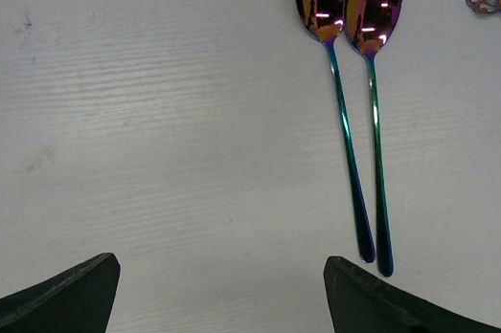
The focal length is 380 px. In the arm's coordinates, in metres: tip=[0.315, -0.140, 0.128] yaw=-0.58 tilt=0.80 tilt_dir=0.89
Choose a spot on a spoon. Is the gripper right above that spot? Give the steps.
Spoon: at (320, 3)
Going straight down, the gripper lands at: (211, 230)
Gap right in the picture ≈ 0.067 m
Gap up in the picture ≈ 0.143 m
Picture right, in the arm's axes = (cos(yaw), sin(yaw)) = (cos(-0.58), sin(-0.58)) = (0.836, -0.548)
Picture up, in the arm's axes = (-sin(yaw), cos(yaw)) = (0.548, 0.836)
Move = gap right × picture right + gap up × picture up = 0.067 × (0.836, -0.548) + 0.143 × (0.548, 0.836) = (0.134, 0.083) m
Goal = tip + move = (0.315, -0.140) + (0.134, 0.083) = (0.449, -0.057) m
Distance to move = √(0.134² + 0.083²) = 0.158 m
Lined up (within 0.02 m)? 0.158 ≥ 0.02, so no
